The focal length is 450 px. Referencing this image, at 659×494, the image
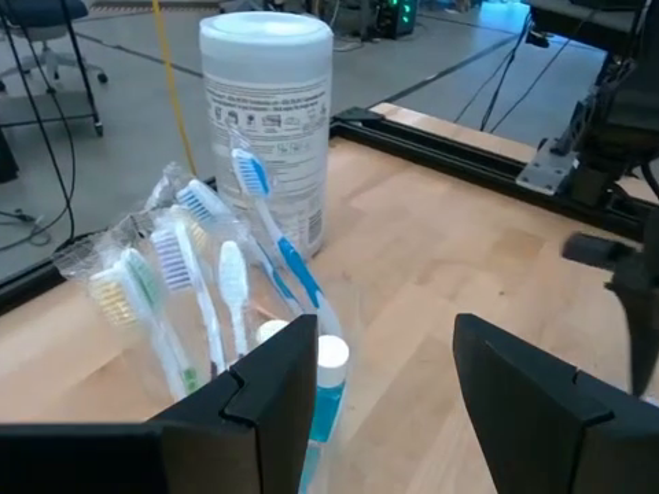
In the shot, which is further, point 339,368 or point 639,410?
point 339,368

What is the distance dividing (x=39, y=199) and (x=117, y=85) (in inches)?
59.54

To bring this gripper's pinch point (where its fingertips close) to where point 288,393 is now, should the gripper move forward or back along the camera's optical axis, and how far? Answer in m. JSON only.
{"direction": "back", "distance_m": 0.034}

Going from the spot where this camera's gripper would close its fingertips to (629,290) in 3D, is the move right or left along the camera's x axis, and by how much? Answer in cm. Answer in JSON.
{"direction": "right", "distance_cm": 17.5}

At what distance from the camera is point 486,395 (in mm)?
85

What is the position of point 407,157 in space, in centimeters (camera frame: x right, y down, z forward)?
(11.3, -13.0, 64.4)

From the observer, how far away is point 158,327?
18.9 centimetres

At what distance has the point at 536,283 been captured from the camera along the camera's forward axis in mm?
441

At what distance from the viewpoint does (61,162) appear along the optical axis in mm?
2335

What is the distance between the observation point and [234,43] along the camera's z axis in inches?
12.62

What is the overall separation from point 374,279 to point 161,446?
15.99 inches

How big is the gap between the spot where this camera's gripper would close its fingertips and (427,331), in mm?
291

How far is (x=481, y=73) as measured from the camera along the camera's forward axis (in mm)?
3771

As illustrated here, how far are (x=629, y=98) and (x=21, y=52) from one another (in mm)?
3807

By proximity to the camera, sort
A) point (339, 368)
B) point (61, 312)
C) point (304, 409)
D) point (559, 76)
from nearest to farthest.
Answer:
point (304, 409) < point (339, 368) < point (61, 312) < point (559, 76)

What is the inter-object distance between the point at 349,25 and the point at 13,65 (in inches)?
114.25

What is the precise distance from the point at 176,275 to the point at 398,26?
16.131 feet

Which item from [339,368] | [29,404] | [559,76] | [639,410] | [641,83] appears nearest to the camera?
[639,410]

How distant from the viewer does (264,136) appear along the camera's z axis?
1.171ft

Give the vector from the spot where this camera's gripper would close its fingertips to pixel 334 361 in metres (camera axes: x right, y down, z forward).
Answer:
(-0.011, 0.042, 0.130)

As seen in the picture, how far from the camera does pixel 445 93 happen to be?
131.55 inches

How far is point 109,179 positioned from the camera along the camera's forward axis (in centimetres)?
221.9

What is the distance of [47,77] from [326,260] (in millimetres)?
3325

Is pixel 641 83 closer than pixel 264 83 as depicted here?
No

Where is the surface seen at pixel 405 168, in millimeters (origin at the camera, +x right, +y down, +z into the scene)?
(108, -111, 628)

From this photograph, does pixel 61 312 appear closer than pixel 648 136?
Yes

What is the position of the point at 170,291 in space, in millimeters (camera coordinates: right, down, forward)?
(-70, 20, 198)
